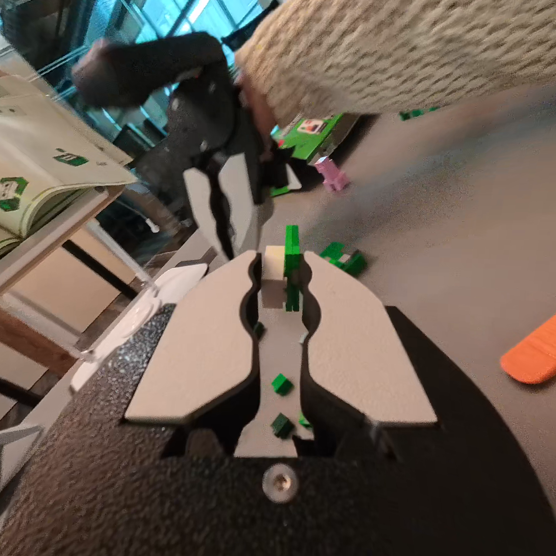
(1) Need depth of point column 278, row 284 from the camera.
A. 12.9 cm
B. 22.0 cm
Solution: A
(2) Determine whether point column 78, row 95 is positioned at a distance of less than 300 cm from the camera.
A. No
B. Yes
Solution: A
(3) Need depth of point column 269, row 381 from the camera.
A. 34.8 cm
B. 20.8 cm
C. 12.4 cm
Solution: B
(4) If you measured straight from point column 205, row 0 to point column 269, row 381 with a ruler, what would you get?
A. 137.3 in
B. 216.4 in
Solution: B
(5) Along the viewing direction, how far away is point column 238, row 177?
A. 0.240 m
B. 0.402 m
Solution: A
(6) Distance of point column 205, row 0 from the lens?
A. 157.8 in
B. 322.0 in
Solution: A
